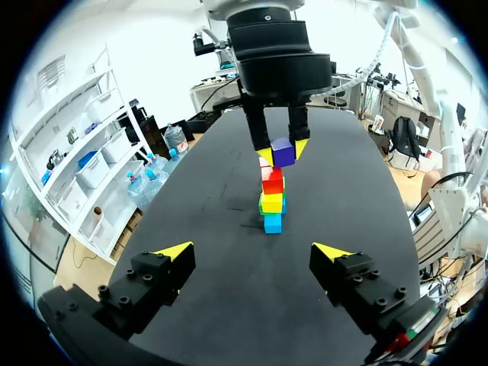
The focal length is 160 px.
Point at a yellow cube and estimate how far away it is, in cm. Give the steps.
Position in the image: (271, 202)
Endpoints: (261, 203), (282, 203)
Span in the image = 282 - 261 = 21 px
Physical span ≈ 3.3 cm
Distance = focal length × physical span / span in the image = 160 × 3.3 / 21 = 25.1 cm
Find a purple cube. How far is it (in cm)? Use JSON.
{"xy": [284, 150], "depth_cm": 20.7}
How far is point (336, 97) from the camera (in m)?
1.622
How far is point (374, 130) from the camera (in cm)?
142.0
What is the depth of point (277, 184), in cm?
23.2
